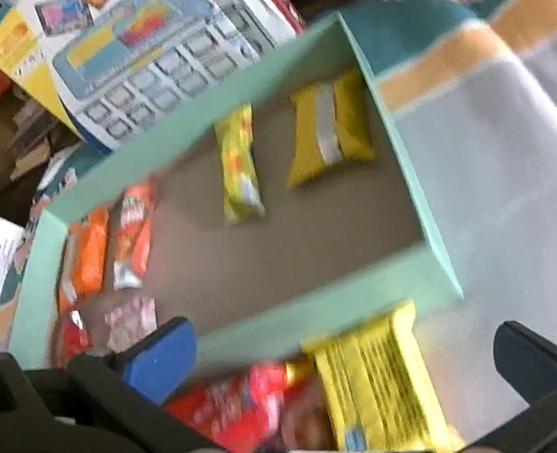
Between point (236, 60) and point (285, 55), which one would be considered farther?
point (236, 60)

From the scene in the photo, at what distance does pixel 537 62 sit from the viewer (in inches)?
10.86

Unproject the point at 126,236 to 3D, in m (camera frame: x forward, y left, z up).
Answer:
(0.416, 0.142, -0.010)

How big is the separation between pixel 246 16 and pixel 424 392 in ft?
1.26

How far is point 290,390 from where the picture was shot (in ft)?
0.82

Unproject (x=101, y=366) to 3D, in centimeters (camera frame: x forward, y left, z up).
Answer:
(8.4, 3.6, -2.7)

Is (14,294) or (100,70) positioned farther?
(14,294)

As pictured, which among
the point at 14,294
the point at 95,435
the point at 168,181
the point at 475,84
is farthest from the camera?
the point at 14,294

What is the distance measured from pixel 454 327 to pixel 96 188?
38.3 centimetres

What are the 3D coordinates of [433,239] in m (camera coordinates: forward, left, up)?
(0.207, -0.072, -0.006)

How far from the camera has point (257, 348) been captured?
0.25 meters

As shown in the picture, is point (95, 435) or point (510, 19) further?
point (510, 19)

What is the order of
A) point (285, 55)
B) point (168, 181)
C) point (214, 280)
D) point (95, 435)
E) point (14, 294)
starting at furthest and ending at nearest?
1. point (14, 294)
2. point (168, 181)
3. point (285, 55)
4. point (214, 280)
5. point (95, 435)

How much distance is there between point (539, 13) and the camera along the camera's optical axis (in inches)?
11.15

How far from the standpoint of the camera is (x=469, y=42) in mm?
315

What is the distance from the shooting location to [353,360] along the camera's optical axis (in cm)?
22.5

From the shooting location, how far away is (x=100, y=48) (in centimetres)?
45.1

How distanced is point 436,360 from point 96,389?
0.19m

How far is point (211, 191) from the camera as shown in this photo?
0.40 m

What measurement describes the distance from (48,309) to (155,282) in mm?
152

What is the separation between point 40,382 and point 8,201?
2.869ft

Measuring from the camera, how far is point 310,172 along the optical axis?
1.047 ft

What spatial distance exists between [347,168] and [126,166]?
0.24 metres
